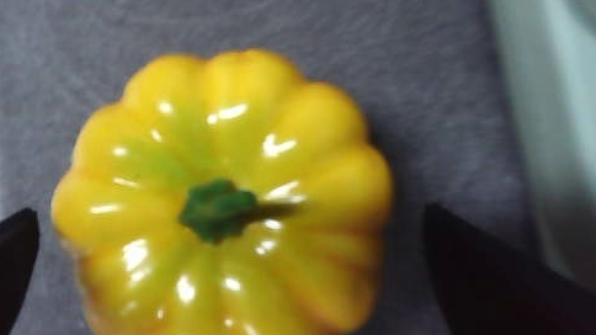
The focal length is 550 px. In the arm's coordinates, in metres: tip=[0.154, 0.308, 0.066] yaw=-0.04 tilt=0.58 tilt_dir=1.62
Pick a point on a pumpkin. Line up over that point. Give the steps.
Pumpkin: pixel (221, 211)
Where the gripper would land: (234, 225)
Gap right in the image ≈ -0.002 m
Gap up in the image ≈ 0.003 m
Image right, in the arm's axes = (cos(yaw), sin(yaw)) = (cos(-0.04), sin(-0.04)) = (0.999, -0.040)
Image up, in the arm's axes = (-sin(yaw), cos(yaw)) = (0.040, 0.999)
Move = gap right · image right + gap up · image up = -0.002 · (0.999, -0.040) + 0.003 · (0.040, 0.999) = (-0.002, 0.003) m
Goal = tip + move = (0.154, 0.308) + (-0.002, 0.003) = (0.152, 0.311) m
Length of the move = √((-0.002)² + 0.003²) = 0.004 m
Lined up before moving (within 0.02 m)? 0.004 < 0.02, so yes
